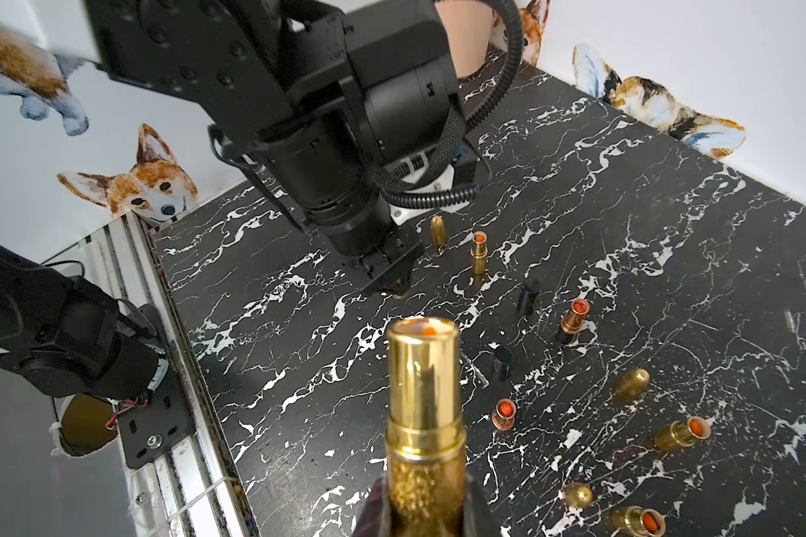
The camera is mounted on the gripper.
> Would you mind estimating how wide the gold cap @ (427,431) is?
~15mm.
> How far off is the gold cap @ (427,431) from whoever took this picture?
~69mm.
